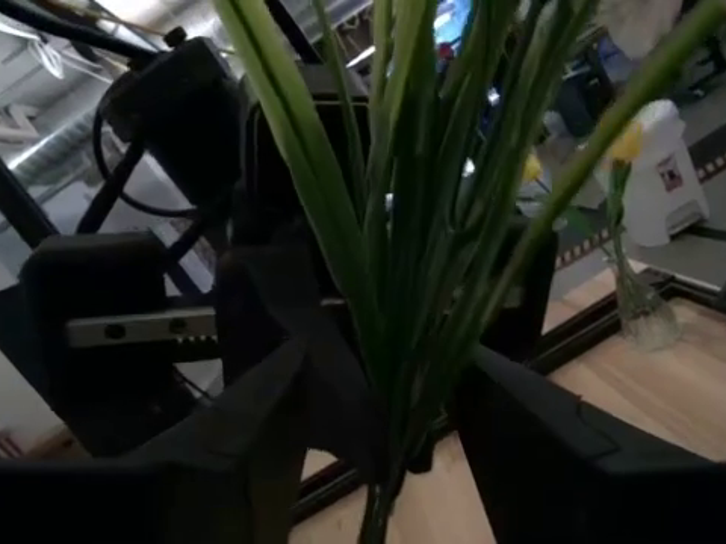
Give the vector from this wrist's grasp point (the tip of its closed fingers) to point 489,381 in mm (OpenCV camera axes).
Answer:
(17, 0, -23)

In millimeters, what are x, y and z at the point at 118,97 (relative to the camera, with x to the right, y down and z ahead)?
(-107, -76, 208)

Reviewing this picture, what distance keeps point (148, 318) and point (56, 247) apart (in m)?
0.036

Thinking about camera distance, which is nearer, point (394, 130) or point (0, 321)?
point (394, 130)

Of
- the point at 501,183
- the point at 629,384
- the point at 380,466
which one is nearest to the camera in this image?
the point at 501,183

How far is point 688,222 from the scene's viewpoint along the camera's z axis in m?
2.496

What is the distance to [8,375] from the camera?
417.8 centimetres

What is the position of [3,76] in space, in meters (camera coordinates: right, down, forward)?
(-2.691, -1.467, 3.521)

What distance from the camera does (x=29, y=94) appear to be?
3.973 m

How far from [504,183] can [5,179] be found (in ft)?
2.438

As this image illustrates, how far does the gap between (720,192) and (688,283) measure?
240.6 cm

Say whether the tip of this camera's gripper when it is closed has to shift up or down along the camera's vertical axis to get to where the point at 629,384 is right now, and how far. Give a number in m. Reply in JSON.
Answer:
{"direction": "down", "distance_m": 0.130}

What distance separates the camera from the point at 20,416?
418.0cm

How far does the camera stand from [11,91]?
3757mm

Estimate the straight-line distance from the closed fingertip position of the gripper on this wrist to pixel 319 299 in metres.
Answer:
0.048

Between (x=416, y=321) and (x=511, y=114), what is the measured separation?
42 mm

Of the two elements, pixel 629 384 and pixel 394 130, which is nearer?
pixel 394 130

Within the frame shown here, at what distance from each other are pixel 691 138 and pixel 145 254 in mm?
4087

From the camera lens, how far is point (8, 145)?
4129 mm

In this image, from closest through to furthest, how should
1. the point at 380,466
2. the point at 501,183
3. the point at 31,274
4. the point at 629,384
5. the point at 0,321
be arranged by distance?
the point at 501,183 < the point at 380,466 < the point at 31,274 < the point at 629,384 < the point at 0,321

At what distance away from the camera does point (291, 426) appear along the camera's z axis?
0.271ft

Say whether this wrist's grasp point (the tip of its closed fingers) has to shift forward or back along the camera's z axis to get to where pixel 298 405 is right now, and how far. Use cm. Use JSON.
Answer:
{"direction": "back", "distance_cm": 2.0}

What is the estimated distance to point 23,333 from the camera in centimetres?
290.4

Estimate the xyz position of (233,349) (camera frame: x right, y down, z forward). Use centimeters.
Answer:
(-4.2, 2.5, 15.9)

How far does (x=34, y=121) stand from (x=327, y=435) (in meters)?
5.241

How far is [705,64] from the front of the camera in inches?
165.77
